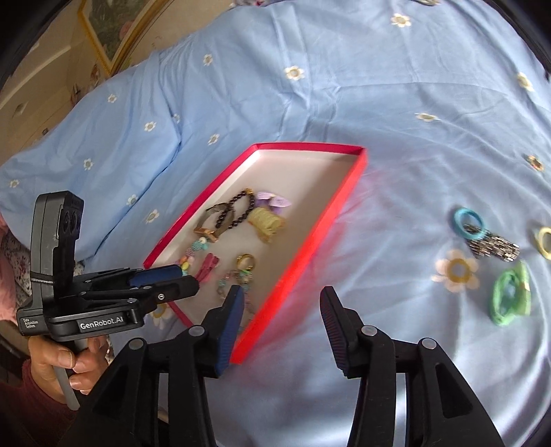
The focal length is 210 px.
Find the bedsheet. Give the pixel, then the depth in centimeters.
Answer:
(379,103), 34.2 centimeters

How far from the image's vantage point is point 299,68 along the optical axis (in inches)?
15.69

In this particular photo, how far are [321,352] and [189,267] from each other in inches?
7.61

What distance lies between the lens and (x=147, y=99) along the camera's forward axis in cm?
62.7

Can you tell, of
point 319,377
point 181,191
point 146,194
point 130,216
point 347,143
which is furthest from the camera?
point 146,194

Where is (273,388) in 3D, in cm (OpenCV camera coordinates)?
(-0.4, 11.1, 12.6)

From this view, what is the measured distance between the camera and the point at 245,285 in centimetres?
20.7

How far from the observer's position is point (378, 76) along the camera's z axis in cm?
33.2

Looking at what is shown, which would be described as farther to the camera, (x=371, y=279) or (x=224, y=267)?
(x=224, y=267)

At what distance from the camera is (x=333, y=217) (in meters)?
0.215

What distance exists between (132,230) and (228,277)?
0.431m

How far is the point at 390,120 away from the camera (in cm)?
30.0

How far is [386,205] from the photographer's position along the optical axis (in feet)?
0.679

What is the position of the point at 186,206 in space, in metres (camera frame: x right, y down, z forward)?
(-0.194, -0.062, 0.407)

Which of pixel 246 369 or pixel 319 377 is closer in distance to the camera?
pixel 319 377

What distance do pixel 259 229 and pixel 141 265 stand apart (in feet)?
0.969

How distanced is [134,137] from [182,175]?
0.375 metres

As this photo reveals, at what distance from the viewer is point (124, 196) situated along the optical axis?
576mm
